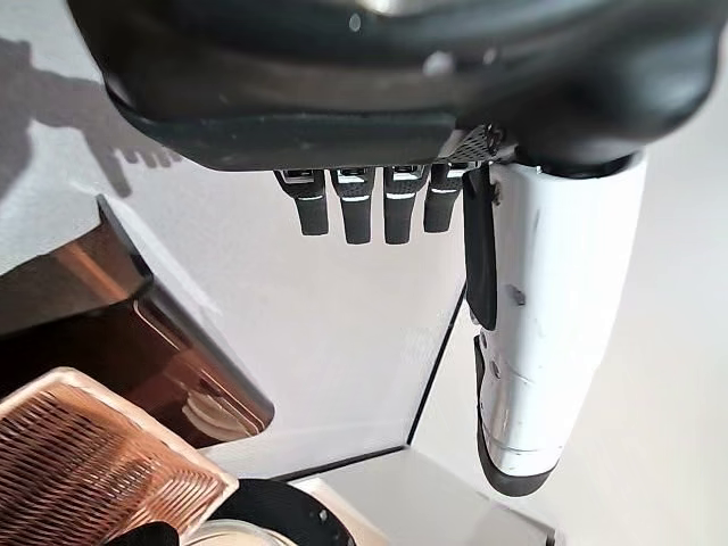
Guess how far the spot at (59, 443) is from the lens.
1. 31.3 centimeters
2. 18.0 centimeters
1
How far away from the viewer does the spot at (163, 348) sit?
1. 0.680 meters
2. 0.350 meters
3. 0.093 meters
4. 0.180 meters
2
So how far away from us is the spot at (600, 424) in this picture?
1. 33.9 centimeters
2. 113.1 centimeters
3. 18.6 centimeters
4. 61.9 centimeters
2
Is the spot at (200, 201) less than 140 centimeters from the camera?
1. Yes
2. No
1
